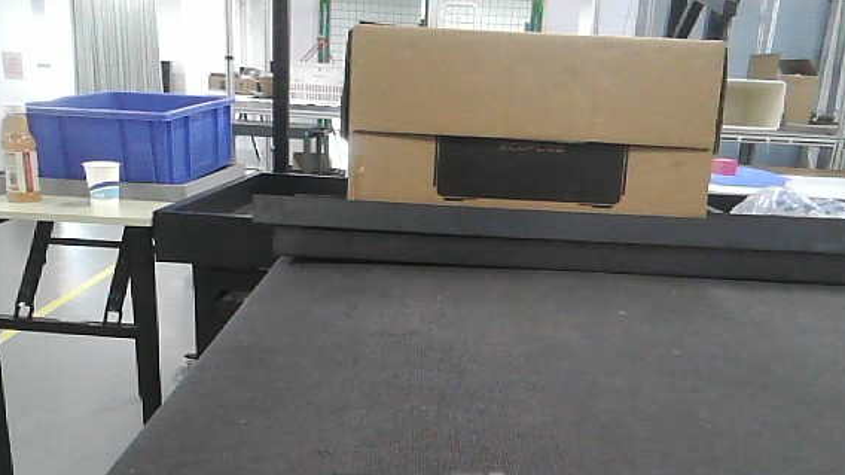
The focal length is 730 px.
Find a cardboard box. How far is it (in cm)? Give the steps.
Pixel: (533, 122)
Opposite edges: (344, 111), (720, 130)
Size in the image = sqrt((720 - 344)**2 + (130 - 111)**2) = 376 px
True size ~ 46.9 cm
Distance = focal length * true size / size in the image = 730 * 46.9 / 376 = 91.1 cm
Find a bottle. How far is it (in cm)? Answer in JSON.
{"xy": [21, 154], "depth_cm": 141.0}
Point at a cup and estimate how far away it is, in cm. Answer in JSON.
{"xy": [103, 180], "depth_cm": 142.1}
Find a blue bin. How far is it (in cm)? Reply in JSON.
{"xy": [133, 134], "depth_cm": 149.2}
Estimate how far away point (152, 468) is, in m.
0.464
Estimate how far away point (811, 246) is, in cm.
91.8
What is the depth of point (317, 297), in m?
0.806
